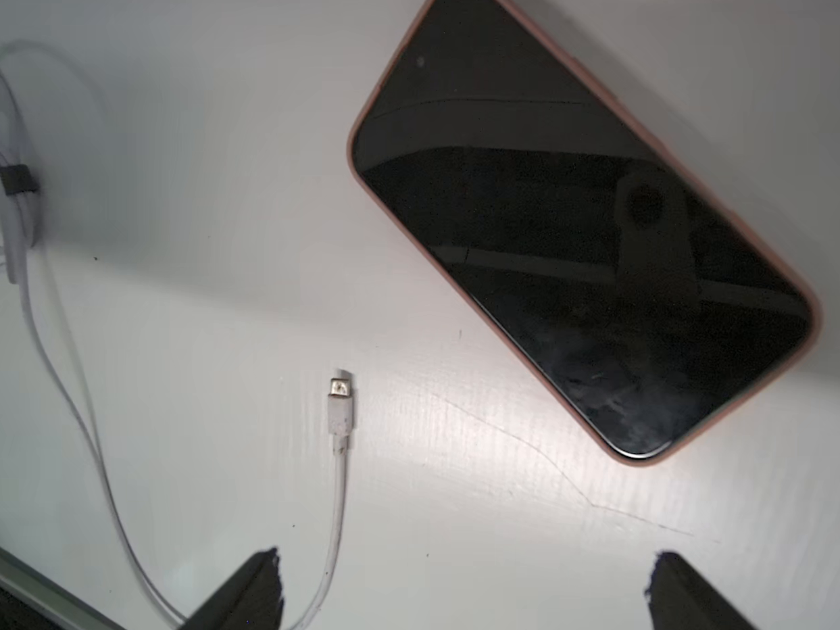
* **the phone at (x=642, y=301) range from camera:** 14.1 centimetres
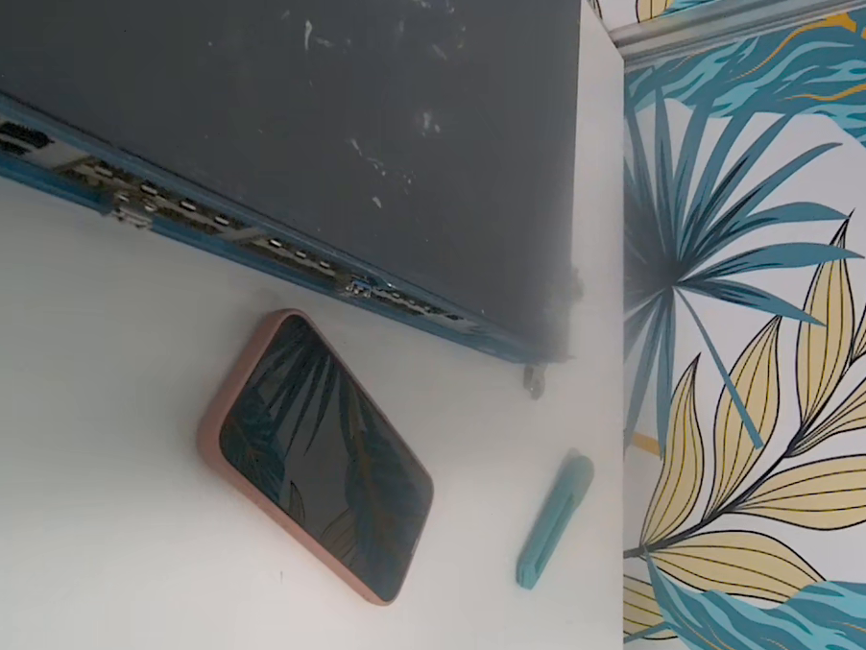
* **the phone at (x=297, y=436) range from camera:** 28.2 centimetres
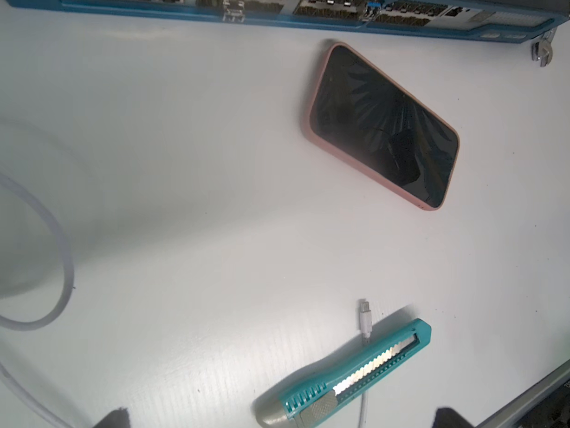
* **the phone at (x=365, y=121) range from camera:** 24.5 centimetres
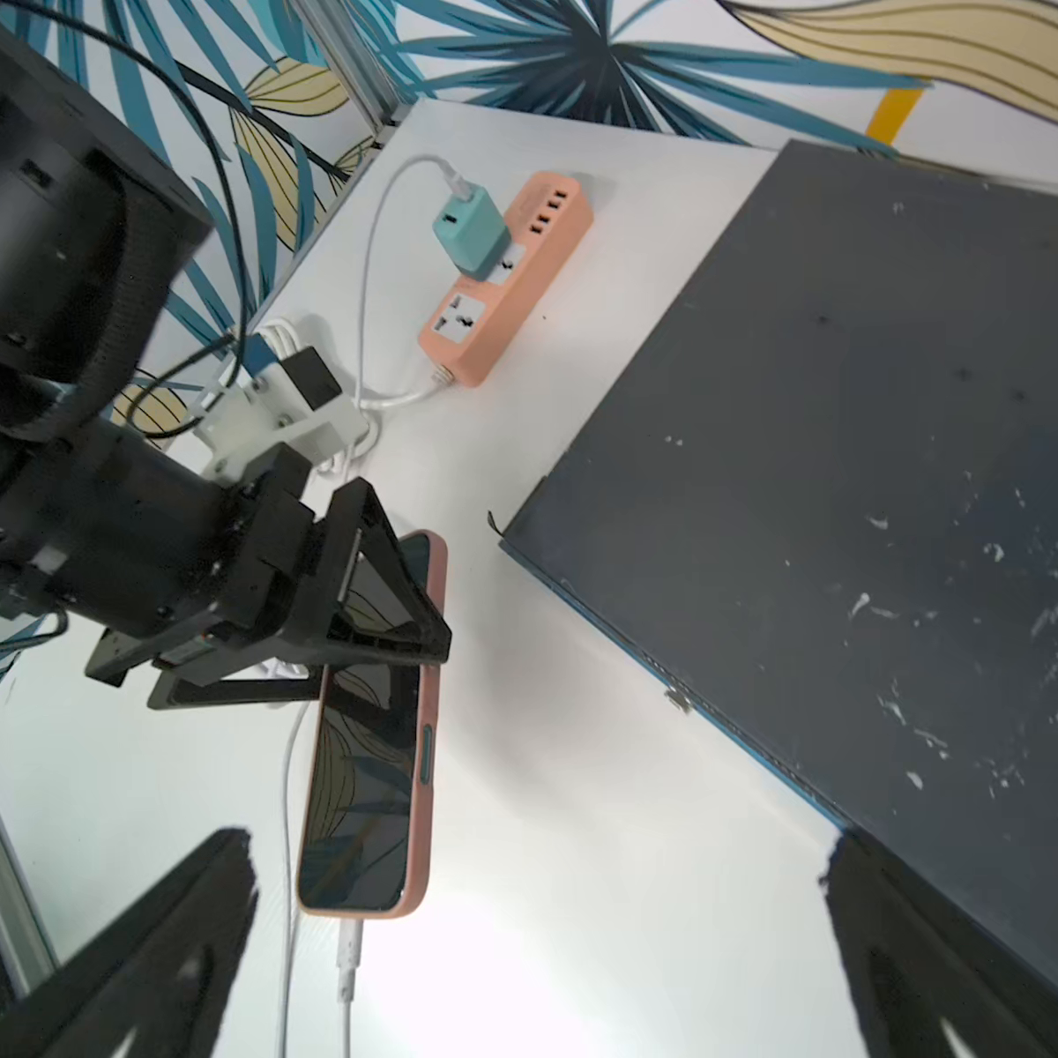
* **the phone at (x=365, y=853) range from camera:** 22.5 centimetres
